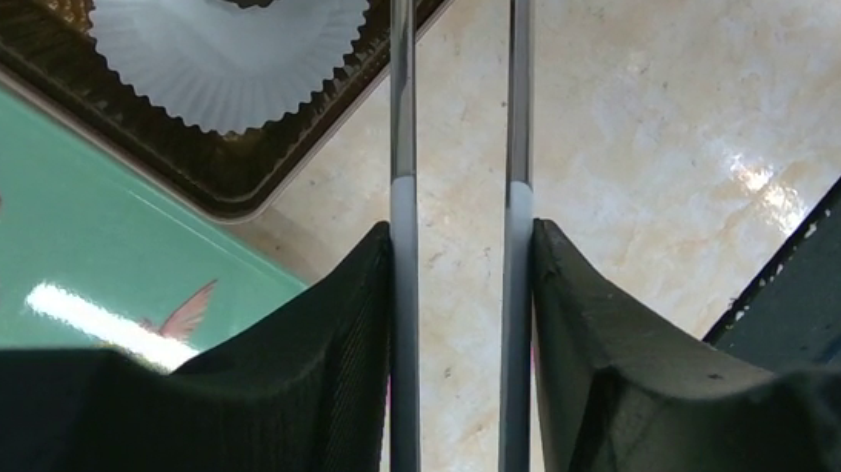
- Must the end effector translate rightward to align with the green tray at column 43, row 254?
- no
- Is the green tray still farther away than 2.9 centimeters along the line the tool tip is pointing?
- yes
